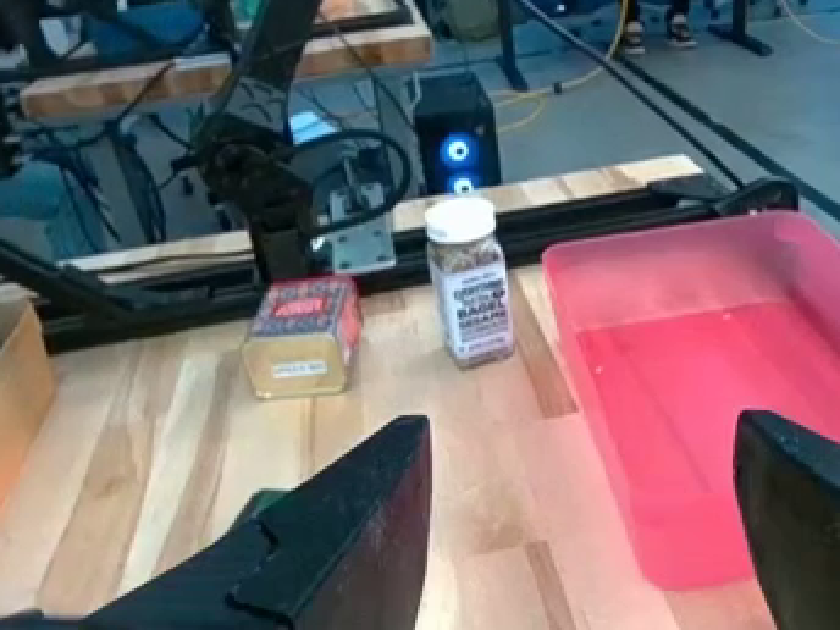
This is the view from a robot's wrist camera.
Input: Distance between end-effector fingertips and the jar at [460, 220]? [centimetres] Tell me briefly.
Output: approx 41.8 cm
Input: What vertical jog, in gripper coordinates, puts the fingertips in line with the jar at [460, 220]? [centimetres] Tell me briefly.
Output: Shift 5.9 cm down.
